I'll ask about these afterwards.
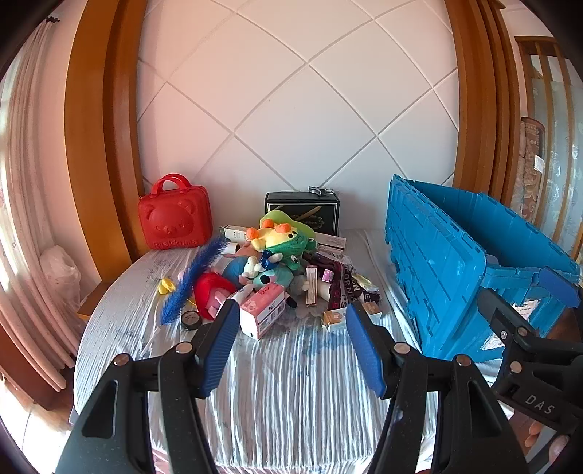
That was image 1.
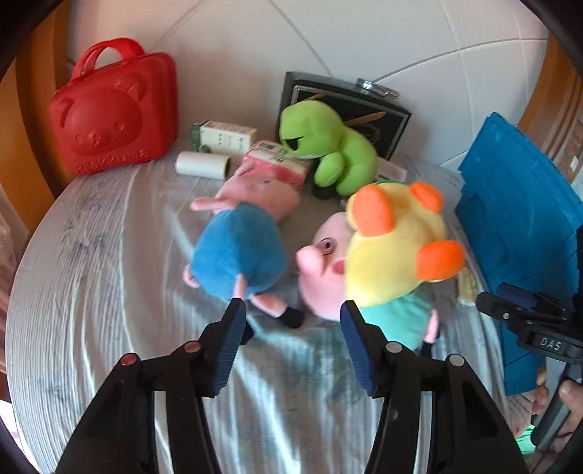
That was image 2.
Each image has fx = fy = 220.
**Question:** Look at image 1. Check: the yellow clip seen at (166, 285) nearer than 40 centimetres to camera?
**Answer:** No.

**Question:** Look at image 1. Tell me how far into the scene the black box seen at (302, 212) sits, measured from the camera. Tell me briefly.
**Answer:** Looks like 83.5 centimetres.

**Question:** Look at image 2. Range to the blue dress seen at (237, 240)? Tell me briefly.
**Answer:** 22.0 centimetres or so.

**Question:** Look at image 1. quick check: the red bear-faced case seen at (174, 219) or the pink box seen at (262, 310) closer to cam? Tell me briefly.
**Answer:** the pink box

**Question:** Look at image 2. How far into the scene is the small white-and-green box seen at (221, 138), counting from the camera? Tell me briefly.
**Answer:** Around 38.4 centimetres.

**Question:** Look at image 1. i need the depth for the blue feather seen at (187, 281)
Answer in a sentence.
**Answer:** It's 52.9 centimetres away.

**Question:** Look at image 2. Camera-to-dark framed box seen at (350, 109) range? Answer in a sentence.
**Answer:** I'd estimate 38.7 centimetres.

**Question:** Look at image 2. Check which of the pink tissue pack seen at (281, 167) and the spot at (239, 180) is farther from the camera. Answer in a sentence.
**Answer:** The more distant is the pink tissue pack seen at (281, 167).

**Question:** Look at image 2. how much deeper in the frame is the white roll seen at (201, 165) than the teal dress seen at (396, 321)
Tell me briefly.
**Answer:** 14.8 centimetres farther.

